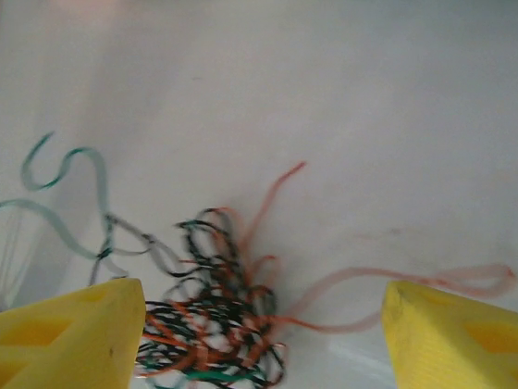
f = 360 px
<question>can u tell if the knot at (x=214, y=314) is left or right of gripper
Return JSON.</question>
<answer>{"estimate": "left"}</answer>
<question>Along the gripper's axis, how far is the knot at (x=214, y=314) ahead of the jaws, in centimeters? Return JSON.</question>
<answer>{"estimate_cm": 10.3}</answer>
